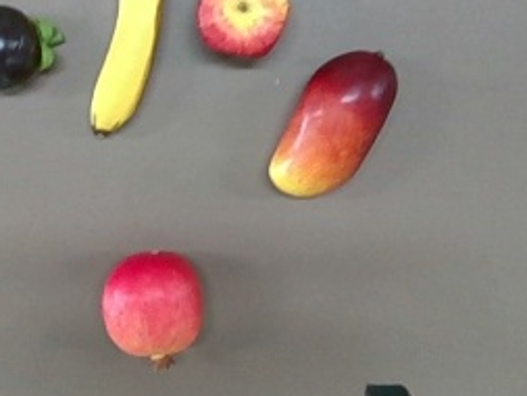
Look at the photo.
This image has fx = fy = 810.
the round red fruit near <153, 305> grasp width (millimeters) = 76
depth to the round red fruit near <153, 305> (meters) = 0.576
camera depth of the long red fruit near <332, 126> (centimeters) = 57.2
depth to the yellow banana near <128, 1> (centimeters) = 59.4
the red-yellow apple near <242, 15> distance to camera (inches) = 22.1
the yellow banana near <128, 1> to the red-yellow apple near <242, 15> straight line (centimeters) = 8.9
